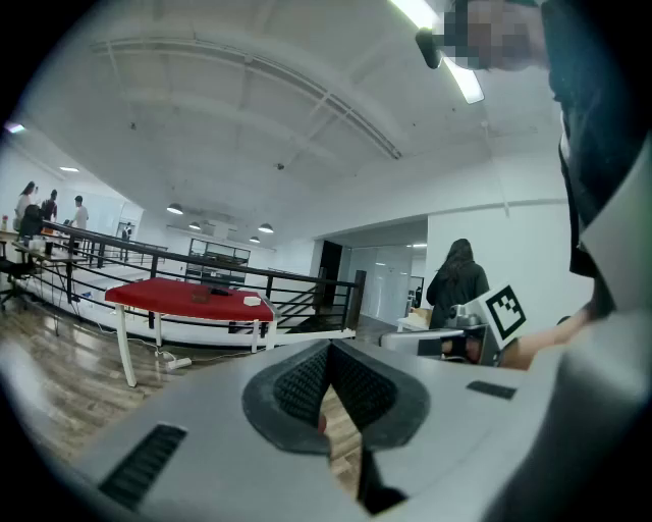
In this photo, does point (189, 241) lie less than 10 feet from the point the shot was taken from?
No.
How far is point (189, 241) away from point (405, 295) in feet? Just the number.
28.9
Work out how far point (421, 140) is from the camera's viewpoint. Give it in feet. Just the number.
6.1
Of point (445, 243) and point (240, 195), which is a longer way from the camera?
point (240, 195)
